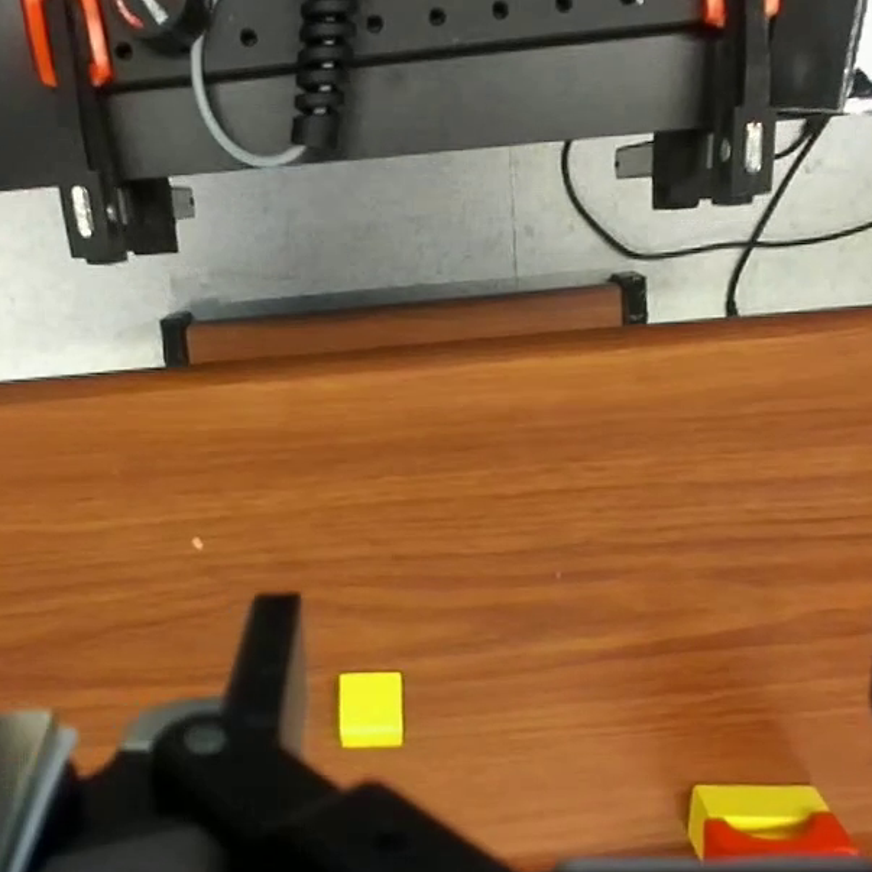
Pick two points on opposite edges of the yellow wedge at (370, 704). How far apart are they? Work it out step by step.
Actual size ≈ 3.8 cm
Edges: (370, 671), (370, 748)
Size in pixels = 748 - 671 = 77 px
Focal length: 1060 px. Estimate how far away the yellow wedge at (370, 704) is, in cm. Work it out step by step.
Distance from the camera = focal length · actual size / size in pixels = 1060 · 3.8 / 77 = 52.3 cm
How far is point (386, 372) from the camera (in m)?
0.478
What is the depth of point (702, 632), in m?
0.518
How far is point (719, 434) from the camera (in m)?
0.487
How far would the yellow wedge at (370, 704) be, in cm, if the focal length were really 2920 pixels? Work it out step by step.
Distance from the camera = focal length · actual size / size in pixels = 2920 · 3.8 / 77 = 144.1 cm
